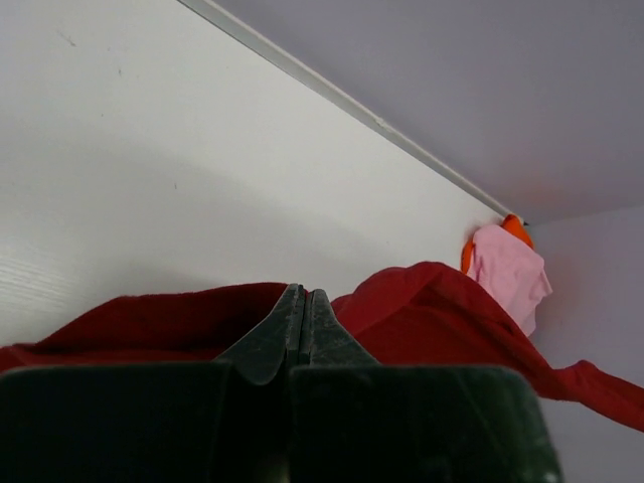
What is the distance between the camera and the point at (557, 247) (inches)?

Depth: 38.2 inches.

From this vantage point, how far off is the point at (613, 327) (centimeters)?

82.3 centimeters or so.

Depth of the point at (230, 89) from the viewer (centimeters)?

It's about 54.6 centimeters away.

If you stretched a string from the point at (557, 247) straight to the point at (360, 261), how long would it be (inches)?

About 24.2 inches, straight-line.

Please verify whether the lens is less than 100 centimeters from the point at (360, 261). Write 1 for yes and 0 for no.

1

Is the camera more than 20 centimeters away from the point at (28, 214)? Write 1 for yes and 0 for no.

1

